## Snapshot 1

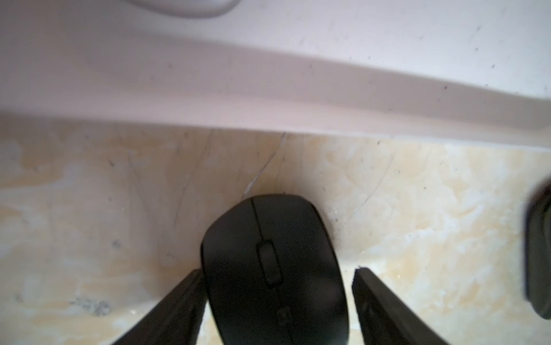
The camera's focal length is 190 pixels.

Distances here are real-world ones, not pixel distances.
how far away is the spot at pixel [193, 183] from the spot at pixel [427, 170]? My estimate is 12.3 cm.
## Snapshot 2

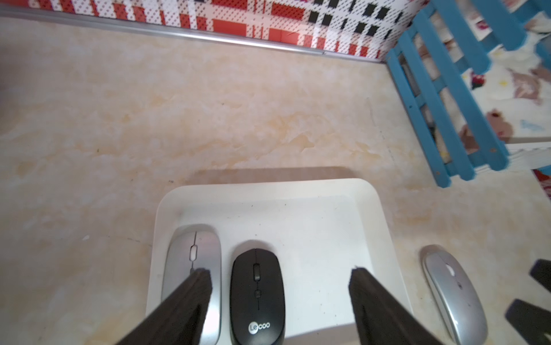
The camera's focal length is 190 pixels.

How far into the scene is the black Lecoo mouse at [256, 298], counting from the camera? Maybe 19.7 cm.
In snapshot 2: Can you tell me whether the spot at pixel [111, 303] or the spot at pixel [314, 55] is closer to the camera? The spot at pixel [111, 303] is nearer.
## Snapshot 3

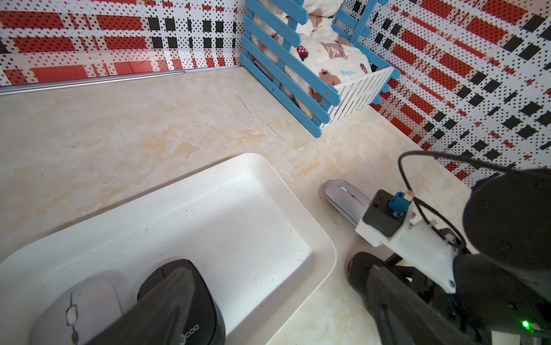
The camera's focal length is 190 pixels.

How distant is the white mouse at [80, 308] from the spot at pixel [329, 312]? 24.6 cm or so.
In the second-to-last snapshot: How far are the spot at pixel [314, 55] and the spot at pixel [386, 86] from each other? Estimated: 16.9 cm.
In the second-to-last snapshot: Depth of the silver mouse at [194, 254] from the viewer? Somewhere near 20.8 cm.
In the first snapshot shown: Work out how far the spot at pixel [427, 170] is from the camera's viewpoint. Approximately 10.7 cm.
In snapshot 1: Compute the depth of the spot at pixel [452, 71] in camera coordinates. It's roughly 9.2 cm from the lens.
